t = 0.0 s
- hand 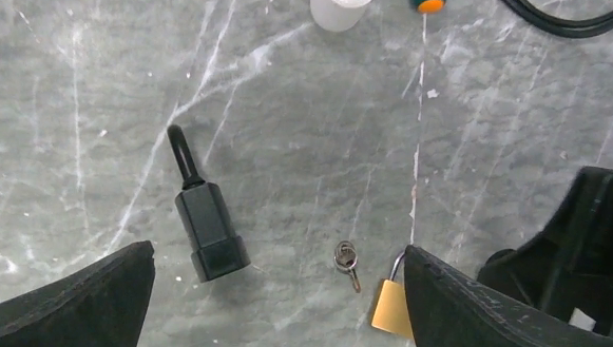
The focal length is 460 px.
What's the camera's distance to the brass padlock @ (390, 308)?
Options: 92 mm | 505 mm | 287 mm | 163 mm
287 mm
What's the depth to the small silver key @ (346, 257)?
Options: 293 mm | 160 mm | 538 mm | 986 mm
293 mm
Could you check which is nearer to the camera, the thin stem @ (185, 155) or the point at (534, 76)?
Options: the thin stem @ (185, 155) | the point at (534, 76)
the thin stem @ (185, 155)
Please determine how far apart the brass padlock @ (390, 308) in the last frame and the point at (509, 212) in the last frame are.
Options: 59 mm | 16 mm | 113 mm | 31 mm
113 mm
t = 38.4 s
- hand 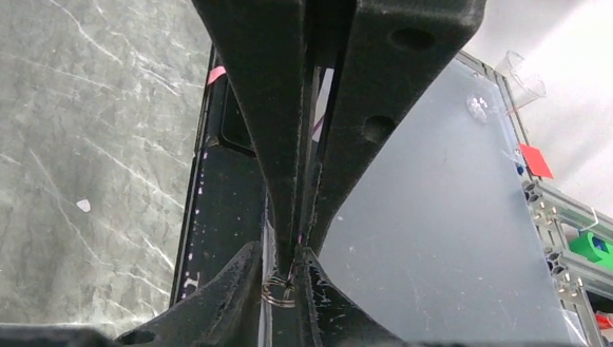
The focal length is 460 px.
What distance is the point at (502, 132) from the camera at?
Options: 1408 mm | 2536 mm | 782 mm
782 mm
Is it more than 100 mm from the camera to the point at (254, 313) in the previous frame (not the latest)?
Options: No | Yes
Yes
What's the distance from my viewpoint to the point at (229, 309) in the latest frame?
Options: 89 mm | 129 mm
89 mm
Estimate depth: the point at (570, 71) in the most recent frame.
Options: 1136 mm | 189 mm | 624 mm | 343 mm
1136 mm
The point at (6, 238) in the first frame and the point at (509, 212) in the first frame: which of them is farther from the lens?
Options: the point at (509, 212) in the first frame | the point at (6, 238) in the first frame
the point at (509, 212) in the first frame
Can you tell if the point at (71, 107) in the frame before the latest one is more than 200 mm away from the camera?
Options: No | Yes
Yes
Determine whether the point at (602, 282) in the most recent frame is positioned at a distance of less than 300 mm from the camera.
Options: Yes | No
No
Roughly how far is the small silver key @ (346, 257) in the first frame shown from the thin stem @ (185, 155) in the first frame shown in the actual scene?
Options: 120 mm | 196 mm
120 mm
